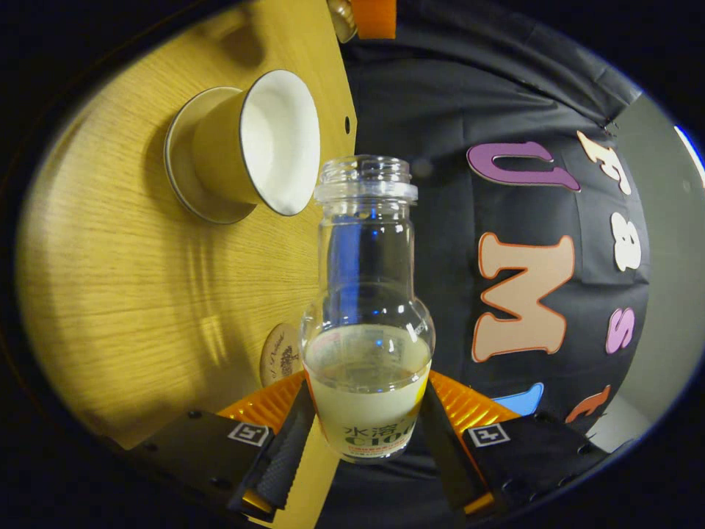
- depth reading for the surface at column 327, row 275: 96 mm.
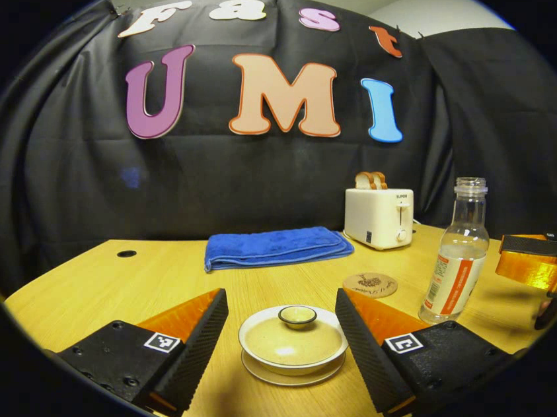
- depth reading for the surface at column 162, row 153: 517 mm.
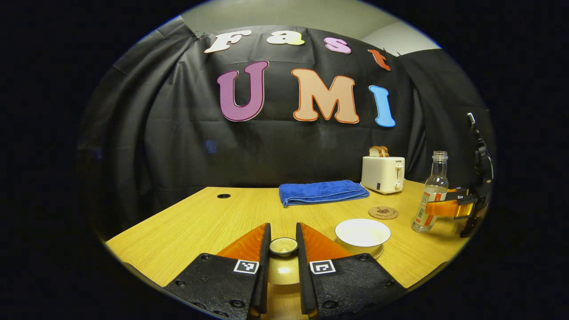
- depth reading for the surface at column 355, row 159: 629 mm.
